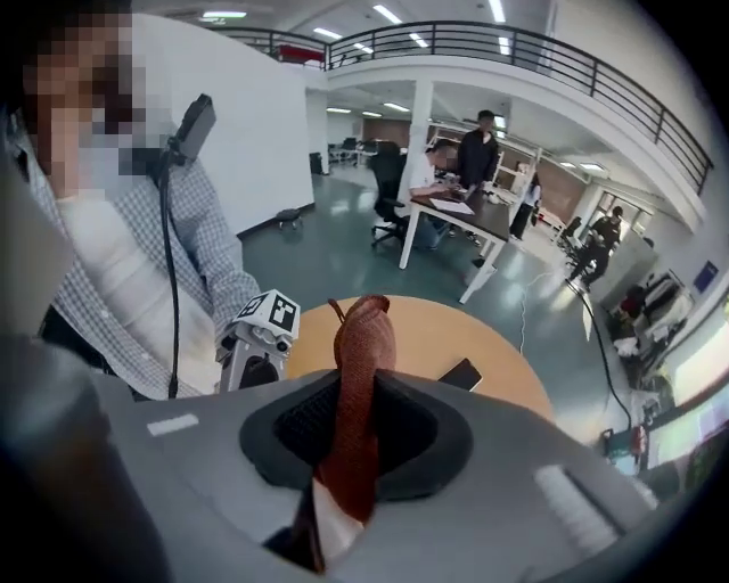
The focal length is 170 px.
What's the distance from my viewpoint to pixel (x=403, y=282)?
Pixel (x=403, y=282) sits about 165.5 cm away.
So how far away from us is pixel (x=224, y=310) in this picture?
Somewhere near 25.5 cm.
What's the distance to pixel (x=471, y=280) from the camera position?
About 159.8 cm from the camera.
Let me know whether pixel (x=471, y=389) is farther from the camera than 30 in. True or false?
false
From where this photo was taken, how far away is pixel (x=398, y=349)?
The depth is 44.2 cm.
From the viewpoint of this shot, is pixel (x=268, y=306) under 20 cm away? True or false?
false
